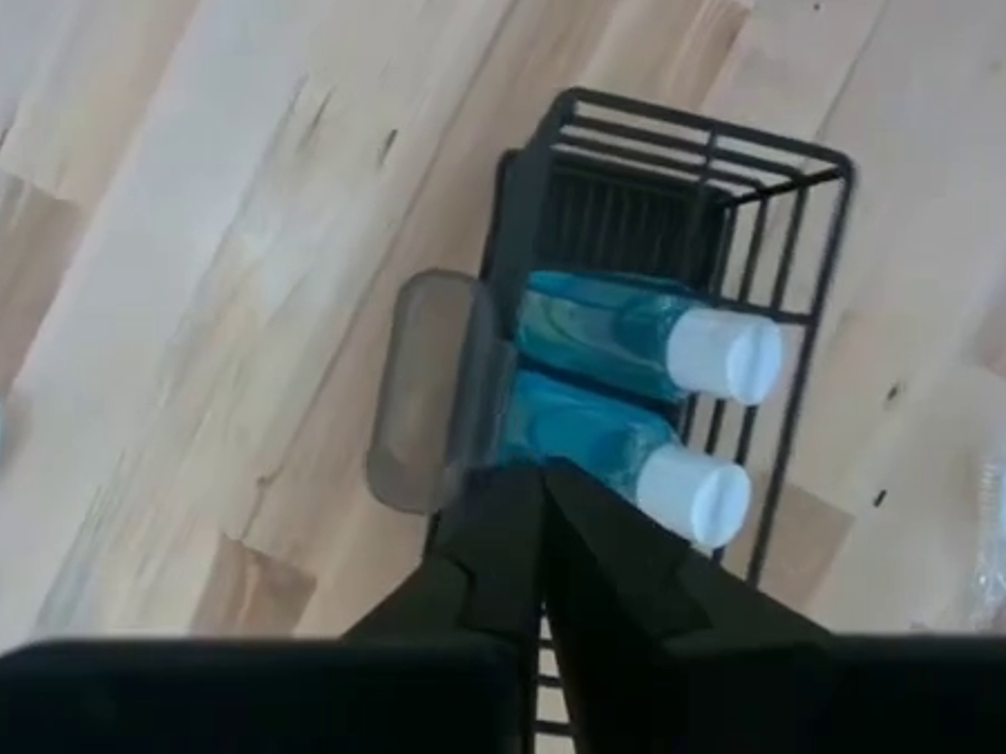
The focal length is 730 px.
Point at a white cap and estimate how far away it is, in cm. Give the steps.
Location: (694, 486)
Edge pixels: (643, 467), (743, 517)
Size in the image = sqrt((743 - 643)**2 + (517 - 467)**2) = 112 px
Actual size ~ 2.8 cm
Distance from the camera = focal length * actual size / size in the image = 730 * 2.8 / 112 = 18.2 cm
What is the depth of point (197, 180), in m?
0.26
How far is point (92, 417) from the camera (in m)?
0.26
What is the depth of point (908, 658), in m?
0.04
